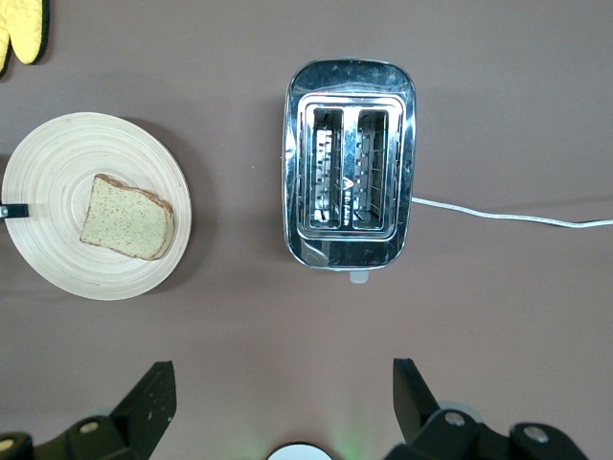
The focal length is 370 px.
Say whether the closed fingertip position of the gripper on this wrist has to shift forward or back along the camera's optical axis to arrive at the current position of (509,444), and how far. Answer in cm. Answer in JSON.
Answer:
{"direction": "back", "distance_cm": 6.5}

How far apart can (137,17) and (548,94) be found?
2.179 ft

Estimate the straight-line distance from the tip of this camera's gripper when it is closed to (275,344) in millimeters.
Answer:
535

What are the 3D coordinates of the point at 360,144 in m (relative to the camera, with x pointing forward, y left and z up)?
(0.486, -0.068, 0.114)

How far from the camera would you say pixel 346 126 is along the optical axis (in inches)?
16.81

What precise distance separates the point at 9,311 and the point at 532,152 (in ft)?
3.147

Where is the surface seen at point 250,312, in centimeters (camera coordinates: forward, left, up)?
(66.5, 10.4, -14.6)

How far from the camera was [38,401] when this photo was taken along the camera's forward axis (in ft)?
2.291

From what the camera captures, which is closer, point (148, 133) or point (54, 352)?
point (148, 133)

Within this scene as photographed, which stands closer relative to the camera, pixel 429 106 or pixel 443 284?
pixel 429 106

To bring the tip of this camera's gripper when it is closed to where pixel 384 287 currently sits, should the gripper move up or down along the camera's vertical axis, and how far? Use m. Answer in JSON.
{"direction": "down", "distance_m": 0.040}

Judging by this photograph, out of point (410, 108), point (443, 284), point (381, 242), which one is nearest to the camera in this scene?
point (410, 108)

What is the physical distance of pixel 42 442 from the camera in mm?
714

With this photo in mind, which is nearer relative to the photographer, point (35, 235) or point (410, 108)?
point (410, 108)

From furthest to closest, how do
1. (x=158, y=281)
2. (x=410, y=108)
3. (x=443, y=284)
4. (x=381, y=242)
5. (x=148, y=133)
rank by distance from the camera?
(x=443, y=284), (x=158, y=281), (x=148, y=133), (x=381, y=242), (x=410, y=108)

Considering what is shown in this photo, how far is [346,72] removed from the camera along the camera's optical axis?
0.415 meters

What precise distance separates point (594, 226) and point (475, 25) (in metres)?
0.394

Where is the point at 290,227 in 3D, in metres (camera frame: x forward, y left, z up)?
(0.451, 0.022, 0.005)

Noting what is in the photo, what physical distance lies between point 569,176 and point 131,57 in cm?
74.4

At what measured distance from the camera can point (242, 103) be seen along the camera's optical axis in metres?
0.597

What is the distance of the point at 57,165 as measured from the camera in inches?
23.72

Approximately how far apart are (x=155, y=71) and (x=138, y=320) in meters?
0.431

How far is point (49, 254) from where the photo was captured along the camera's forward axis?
24.66 inches

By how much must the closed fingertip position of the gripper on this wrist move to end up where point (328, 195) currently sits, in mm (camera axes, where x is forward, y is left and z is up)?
(356, -38, 109)

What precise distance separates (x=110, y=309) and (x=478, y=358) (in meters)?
0.680

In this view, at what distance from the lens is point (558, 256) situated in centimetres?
64.3

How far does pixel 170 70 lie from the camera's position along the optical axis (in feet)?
1.932
